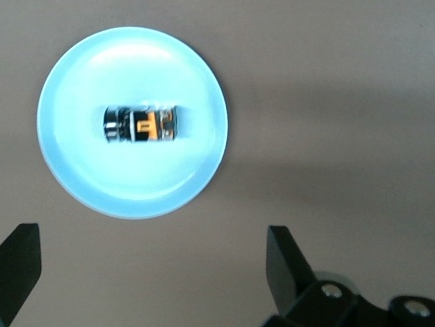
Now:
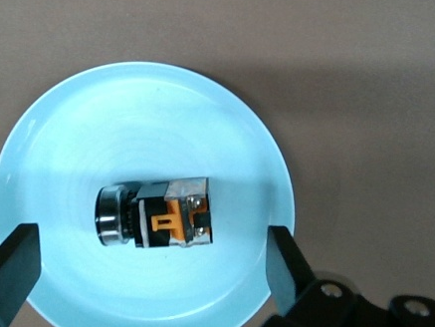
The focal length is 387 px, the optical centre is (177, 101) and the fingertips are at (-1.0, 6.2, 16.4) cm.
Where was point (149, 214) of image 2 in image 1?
[136, 120]
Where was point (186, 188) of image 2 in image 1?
[160, 107]
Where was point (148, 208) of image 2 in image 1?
[136, 116]
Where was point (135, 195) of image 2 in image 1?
[128, 110]
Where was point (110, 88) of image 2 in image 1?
[116, 44]
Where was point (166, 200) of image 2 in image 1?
[147, 113]
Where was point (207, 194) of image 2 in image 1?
[173, 111]
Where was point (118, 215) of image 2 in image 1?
[117, 123]
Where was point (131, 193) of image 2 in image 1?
[126, 110]
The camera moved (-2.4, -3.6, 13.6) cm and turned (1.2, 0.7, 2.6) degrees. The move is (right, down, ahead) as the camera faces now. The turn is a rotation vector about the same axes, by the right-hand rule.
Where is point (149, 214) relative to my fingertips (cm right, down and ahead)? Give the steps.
Same point in image 1: (136, 120)
Lens distortion: small
With the camera's turn undone = (136, 120) rotated by (-1.2, -0.7, -2.6) degrees = (132, 130)
Parallax in y = 130 - 214 = -84 px
Pixels from centre = 130 - 101 = 29 px
Depth = (focal length * move down - pixels from centre * move ahead) / parallax = (387 * (-3.6) - 29 * 13.6) / (-84) = (-1393.2 - 394.4) / (-84) = -1787.6 / (-84) = 21.3 cm
Right of the camera = (x - centre x) * depth / focal length = (149 - 177) * 21.3 / 387 = -1.5 cm
Down from the camera = (y - centre y) * depth / focal length = (214 - 101) * 21.3 / 387 = 6.2 cm
From the fingertips = (right, down, depth) - fingertips = (-1.5, 6.2, 21.3) - (-1.0, 6.2, 16.4) = (-0.5, 0.0, 4.9) cm
Between the fingers? no
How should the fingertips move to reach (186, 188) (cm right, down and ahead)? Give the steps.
Same point in image 1: (160, 107)
Lens distortion: small
With the camera's turn undone = (160, 107) rotated by (-1.2, -0.7, -2.6) degrees = (156, 116)
Parallax in y = 116 - 188 = -72 px
Pixels from centre = 116 - 101 = 15 px
Depth = (focal length * move down - pixels from centre * move ahead) / parallax = (387 * (-3.6) - 15 * 13.6) / (-72) = (-1393.2 - 204) / (-72) = -1597.2 / (-72) = 22.2 cm
Right of the camera = (x - centre x) * depth / focal length = (186 - 177) * 22.2 / 387 = 0.5 cm
Down from the camera = (y - centre y) * depth / focal length = (188 - 101) * 22.2 / 387 = 5.0 cm
From the fingertips = (right, down, depth) - fingertips = (0.5, 5.0, 22.2) - (-1.0, 6.2, 16.4) = (1.5, -1.2, 5.8) cm
Between the fingers? no
